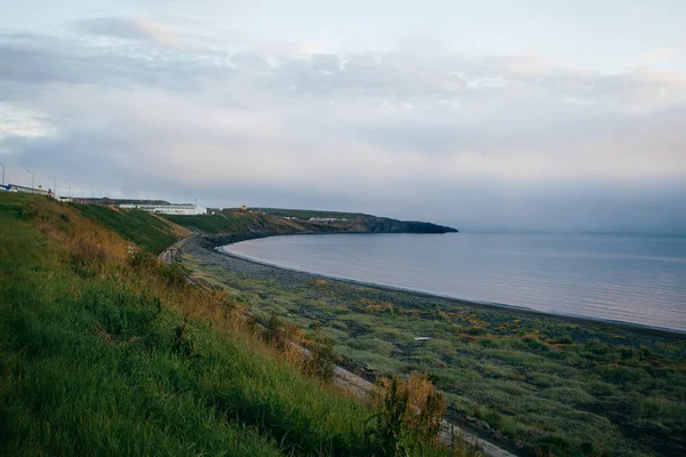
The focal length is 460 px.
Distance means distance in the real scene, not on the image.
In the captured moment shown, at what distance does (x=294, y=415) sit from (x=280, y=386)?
91cm

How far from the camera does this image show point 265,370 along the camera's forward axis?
637 cm

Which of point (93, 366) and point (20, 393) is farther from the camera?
point (93, 366)

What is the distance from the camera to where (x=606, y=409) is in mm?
11508

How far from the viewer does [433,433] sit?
18.7 feet

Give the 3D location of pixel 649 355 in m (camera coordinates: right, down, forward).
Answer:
(12.28, 5.10, 18.27)

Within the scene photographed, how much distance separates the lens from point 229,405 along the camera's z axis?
520 cm

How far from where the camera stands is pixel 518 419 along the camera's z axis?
32.6 feet

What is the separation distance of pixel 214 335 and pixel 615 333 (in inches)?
932

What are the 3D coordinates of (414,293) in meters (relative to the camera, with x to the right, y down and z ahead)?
(5.94, 5.37, 37.97)

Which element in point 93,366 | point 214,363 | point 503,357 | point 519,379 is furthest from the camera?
point 503,357

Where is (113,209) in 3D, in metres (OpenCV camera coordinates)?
(-31.79, -2.62, 63.31)

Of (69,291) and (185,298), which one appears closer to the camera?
(69,291)

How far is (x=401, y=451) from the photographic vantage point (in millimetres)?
4512

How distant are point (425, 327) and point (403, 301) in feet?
33.8

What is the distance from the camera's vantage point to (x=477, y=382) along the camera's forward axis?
12.7 m

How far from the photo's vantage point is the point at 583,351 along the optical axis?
18.3 meters

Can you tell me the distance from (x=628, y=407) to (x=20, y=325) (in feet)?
43.8

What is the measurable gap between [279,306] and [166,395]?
763 inches

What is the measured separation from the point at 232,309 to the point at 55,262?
15.1ft

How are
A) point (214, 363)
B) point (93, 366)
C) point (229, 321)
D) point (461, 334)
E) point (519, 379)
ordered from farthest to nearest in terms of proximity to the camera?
point (461, 334)
point (519, 379)
point (229, 321)
point (214, 363)
point (93, 366)

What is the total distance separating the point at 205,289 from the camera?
16703mm
